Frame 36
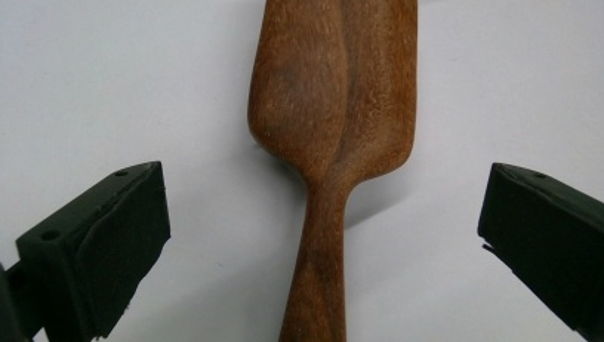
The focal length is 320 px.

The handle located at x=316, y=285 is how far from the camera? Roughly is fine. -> Close to 127 millimeters.
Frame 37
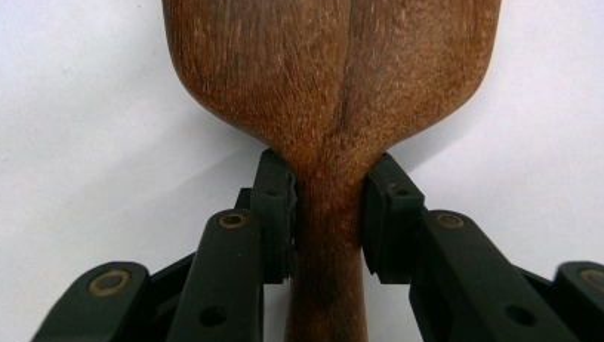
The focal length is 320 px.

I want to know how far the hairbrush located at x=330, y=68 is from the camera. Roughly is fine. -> Roughly 70 millimeters.
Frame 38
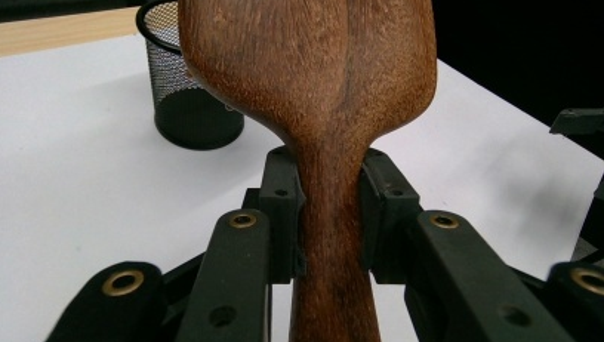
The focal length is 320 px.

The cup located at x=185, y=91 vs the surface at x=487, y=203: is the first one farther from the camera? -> no
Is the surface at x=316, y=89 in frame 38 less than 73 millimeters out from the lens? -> no
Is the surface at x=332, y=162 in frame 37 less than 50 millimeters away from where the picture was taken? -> no
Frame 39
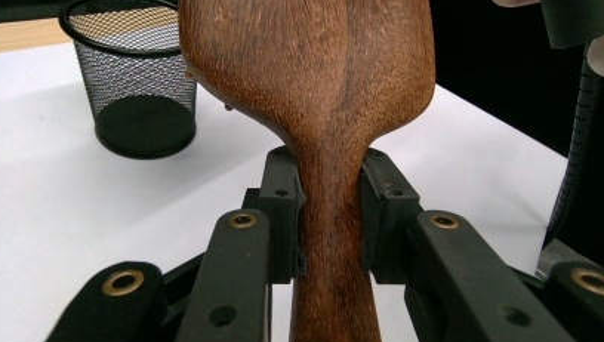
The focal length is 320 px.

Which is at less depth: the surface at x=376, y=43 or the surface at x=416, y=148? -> The surface at x=376, y=43 is nearer.
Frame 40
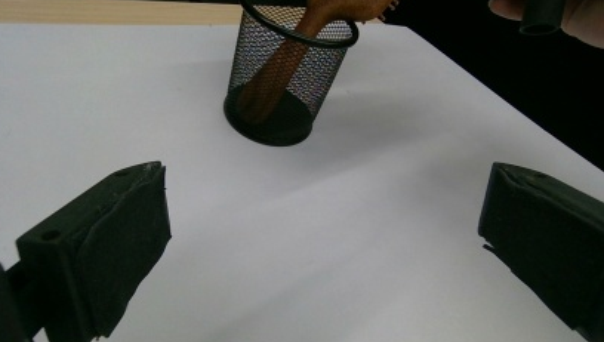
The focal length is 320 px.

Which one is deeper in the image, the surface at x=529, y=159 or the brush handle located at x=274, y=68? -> The surface at x=529, y=159 is the farther one.
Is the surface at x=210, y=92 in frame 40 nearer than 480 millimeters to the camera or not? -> yes
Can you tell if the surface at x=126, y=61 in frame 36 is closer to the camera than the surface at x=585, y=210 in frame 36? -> no
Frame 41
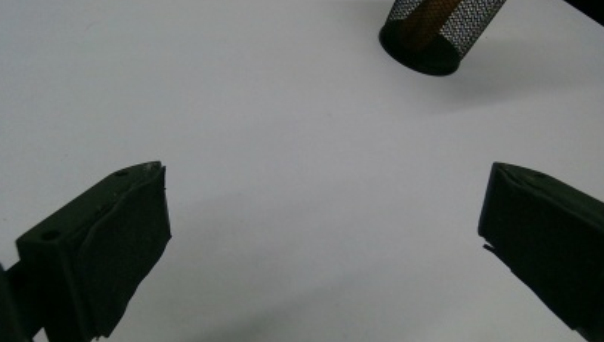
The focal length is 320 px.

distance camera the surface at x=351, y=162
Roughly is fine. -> That's 206 millimeters.
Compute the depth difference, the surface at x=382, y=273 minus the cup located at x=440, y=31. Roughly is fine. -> Close to -99 millimeters.
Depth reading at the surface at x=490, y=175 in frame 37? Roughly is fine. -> It's about 112 millimeters away.
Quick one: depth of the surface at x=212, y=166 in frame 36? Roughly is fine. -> About 166 millimeters from the camera.
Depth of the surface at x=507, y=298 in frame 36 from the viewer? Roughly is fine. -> I'd estimate 167 millimeters.
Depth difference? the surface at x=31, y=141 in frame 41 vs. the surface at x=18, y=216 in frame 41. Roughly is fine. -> About 23 millimeters.
